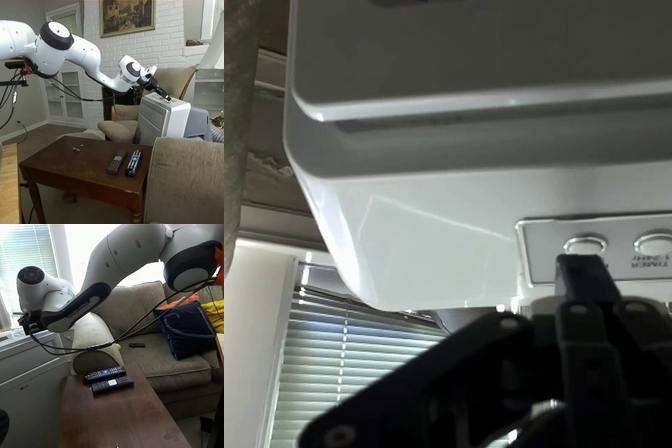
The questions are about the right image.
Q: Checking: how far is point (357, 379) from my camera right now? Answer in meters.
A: 1.163 meters or so.
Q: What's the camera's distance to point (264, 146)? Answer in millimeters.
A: Around 1233 millimeters.
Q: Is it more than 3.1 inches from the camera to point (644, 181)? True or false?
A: true
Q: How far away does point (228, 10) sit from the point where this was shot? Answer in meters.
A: Depth: 0.326 meters.
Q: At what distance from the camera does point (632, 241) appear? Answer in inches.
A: Its depth is about 7.1 inches.
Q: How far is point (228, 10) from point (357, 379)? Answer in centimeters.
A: Roughly 97.0 centimeters.
